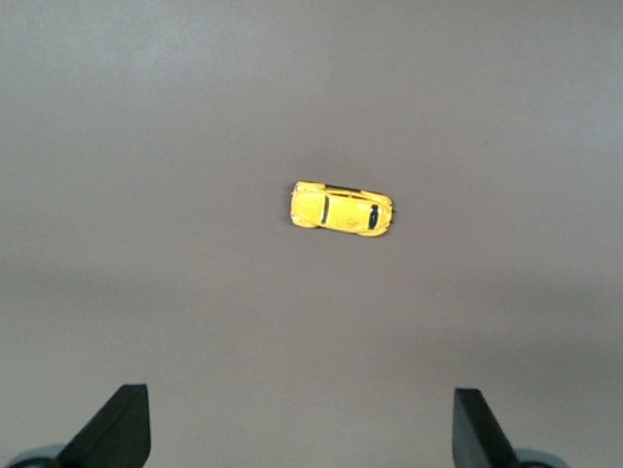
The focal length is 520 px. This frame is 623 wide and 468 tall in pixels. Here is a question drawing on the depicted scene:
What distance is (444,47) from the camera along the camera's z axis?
515mm

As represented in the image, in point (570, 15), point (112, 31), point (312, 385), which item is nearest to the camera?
point (570, 15)

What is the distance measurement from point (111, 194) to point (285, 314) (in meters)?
0.23

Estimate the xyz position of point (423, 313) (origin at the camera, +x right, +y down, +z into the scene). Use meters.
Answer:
(0.124, 0.088, 0.572)

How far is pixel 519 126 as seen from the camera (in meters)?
0.52

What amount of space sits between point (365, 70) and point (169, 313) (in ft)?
1.13

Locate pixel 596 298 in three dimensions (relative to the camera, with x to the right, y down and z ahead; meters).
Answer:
(0.312, 0.071, 0.550)

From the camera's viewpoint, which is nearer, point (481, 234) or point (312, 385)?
point (481, 234)

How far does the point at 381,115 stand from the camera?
21.07 inches

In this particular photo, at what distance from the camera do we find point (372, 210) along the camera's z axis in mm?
521

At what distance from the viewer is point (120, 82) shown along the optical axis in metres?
0.55

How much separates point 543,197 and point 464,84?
0.479ft

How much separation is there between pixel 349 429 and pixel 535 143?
38.1cm

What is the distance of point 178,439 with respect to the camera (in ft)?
2.06

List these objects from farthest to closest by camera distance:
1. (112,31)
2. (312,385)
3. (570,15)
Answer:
(312,385) → (112,31) → (570,15)

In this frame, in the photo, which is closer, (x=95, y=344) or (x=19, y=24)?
(x=19, y=24)

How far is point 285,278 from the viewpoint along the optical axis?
57.9 centimetres

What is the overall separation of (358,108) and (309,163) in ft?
0.26

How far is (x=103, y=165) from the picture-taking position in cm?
57.2

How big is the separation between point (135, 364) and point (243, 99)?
0.33 metres

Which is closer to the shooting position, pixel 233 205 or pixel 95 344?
pixel 233 205

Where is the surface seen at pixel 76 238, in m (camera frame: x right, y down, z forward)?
(-0.261, 0.005, 0.591)

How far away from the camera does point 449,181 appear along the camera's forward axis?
542 mm
